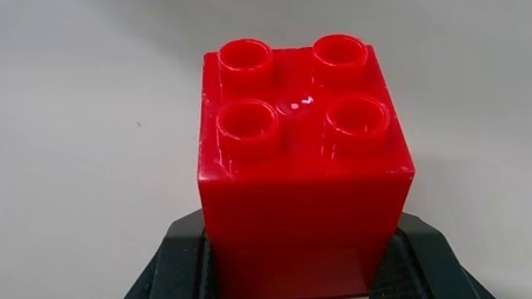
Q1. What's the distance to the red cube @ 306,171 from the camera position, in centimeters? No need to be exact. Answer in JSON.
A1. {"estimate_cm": 7}

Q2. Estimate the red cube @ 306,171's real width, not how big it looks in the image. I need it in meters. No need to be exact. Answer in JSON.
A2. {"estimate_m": 0.03}

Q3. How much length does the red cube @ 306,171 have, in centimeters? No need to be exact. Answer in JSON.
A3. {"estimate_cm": 5}

